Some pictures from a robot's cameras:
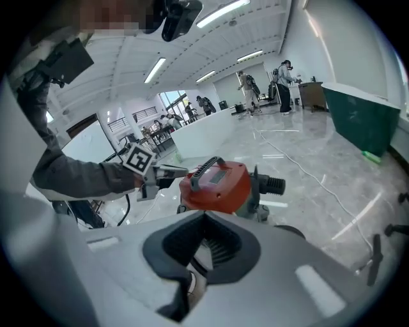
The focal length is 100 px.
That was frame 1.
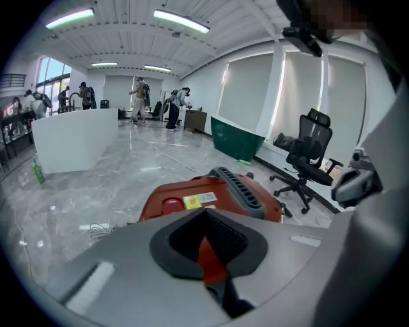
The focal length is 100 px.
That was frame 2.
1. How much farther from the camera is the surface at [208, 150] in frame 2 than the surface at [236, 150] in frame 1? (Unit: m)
0.47 metres.
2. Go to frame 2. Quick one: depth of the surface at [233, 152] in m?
1.69 metres.
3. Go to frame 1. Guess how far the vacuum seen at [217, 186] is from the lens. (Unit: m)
0.24 metres.
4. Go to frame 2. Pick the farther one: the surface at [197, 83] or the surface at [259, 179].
The surface at [197, 83].
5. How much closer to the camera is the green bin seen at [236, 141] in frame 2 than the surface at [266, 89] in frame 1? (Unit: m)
2.91 metres.
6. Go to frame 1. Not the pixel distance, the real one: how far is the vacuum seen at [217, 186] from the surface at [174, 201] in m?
0.87 metres.
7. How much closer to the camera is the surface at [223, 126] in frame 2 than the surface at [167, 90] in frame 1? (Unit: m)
2.50 metres.
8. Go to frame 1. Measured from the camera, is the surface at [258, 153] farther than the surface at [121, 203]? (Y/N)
N.
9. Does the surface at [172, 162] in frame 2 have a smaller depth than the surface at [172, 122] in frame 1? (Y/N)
Y.
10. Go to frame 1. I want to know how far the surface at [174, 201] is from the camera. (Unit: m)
0.95 metres.
